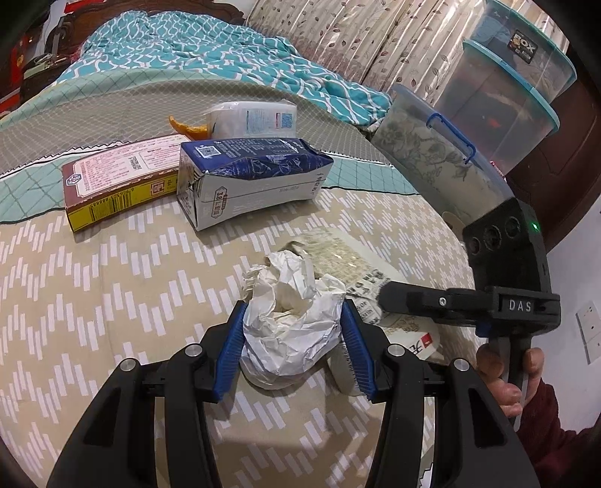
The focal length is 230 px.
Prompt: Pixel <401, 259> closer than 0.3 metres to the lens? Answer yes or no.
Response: yes

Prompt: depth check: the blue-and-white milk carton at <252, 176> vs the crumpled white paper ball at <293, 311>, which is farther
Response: That's the blue-and-white milk carton.

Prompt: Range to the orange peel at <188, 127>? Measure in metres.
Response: Maybe 0.179 metres.

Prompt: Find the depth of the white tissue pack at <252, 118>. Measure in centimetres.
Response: That's 17.7 centimetres.

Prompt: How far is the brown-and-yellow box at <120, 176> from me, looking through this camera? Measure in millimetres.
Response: Somewhere near 115 millimetres.

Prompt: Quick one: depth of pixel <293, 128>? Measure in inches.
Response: Pixel <293, 128> sits about 8.8 inches away.

